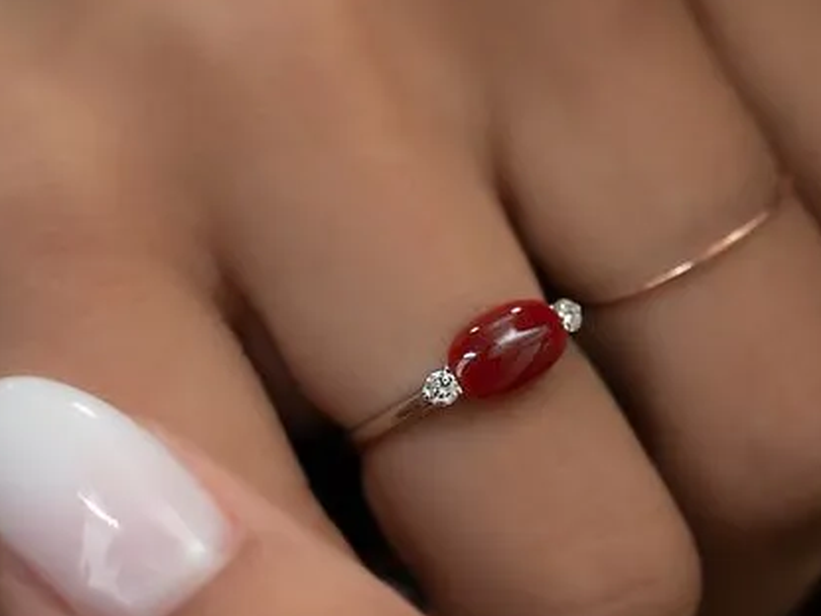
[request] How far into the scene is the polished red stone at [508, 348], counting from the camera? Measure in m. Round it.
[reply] ~0.16 meters.
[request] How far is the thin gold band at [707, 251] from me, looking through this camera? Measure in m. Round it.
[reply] ~0.17 meters.
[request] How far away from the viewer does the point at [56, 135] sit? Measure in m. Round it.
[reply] ~0.16 meters.
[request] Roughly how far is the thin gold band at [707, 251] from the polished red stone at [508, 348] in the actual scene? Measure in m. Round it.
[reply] ~0.02 meters.
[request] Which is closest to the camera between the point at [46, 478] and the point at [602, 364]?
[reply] The point at [46, 478].
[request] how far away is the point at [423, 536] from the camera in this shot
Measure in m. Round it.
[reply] ~0.17 meters.
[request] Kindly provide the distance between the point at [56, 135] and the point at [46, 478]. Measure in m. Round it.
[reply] ~0.03 meters.
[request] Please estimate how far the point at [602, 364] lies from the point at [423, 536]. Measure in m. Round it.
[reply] ~0.02 meters.
